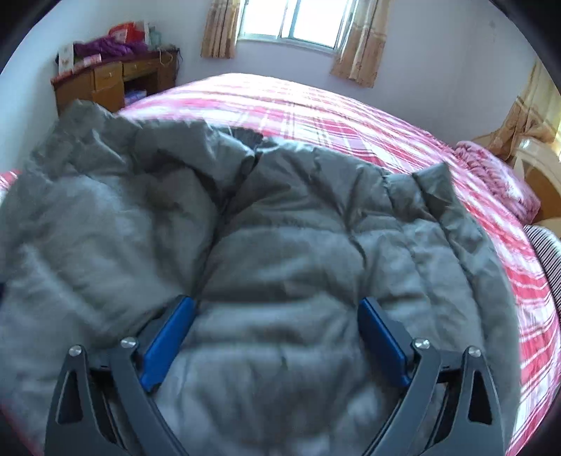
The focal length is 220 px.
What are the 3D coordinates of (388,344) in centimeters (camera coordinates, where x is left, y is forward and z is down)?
(-4.5, 6.9, 4.2)

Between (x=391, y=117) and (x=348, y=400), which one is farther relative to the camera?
(x=391, y=117)

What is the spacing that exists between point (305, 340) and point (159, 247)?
0.081 metres

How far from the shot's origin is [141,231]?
0.301ft

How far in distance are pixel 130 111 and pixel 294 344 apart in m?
0.563

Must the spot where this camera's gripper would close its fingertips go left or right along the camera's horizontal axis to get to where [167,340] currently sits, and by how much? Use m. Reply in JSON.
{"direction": "left", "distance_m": 0.043}

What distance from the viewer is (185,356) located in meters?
0.074

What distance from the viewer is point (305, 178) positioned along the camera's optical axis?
13.2 cm

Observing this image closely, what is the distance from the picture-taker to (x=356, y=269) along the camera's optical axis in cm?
10.7

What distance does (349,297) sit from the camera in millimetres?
99

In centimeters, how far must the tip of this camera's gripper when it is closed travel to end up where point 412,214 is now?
11.8

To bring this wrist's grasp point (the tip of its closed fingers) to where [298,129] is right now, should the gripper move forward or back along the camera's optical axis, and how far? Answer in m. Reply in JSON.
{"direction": "forward", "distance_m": 0.224}

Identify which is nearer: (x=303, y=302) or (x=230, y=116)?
(x=303, y=302)

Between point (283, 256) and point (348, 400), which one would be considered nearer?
point (348, 400)

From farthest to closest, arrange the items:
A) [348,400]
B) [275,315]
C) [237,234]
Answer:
[237,234] → [275,315] → [348,400]

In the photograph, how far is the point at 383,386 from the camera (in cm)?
6.2

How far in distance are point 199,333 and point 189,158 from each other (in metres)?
0.096

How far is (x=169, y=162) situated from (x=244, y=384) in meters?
0.125

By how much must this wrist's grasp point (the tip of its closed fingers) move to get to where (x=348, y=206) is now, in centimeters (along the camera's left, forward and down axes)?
(-4.7, 0.4, -5.8)

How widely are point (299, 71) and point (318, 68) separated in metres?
0.184

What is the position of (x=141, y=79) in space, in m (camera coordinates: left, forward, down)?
(1.173, 1.225, -1.412)

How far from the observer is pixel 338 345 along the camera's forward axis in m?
0.082

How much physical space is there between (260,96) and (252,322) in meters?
0.639

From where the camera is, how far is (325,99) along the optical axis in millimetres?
721

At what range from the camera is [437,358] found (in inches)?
2.04

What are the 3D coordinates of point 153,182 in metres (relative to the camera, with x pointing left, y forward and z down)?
(0.073, 0.111, -0.034)

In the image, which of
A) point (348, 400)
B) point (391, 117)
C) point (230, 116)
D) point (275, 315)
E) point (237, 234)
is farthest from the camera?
point (391, 117)
